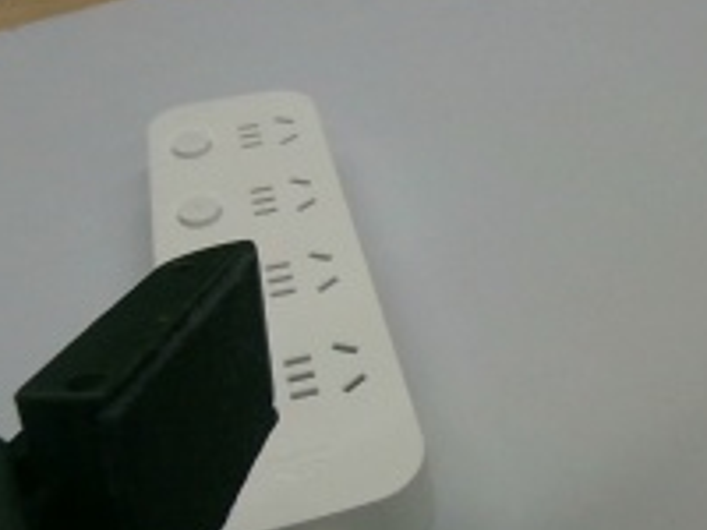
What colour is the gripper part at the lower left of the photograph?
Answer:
The gripper part appears black, with a slight dark green tint.
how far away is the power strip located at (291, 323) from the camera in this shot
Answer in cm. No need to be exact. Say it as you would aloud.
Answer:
twenty-five centimetres
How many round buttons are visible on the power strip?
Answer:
Two round buttons are visible on the power strip.
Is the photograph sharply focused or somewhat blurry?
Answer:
The photograph is somewhat blurry, with soft edges and little fine detail.
